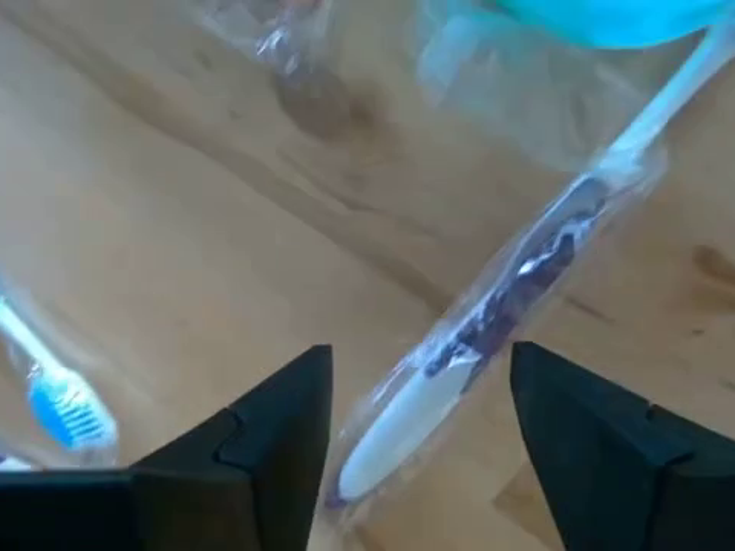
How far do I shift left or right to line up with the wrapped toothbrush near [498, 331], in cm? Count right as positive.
1.8
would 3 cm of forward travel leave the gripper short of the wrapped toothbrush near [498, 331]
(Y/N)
N
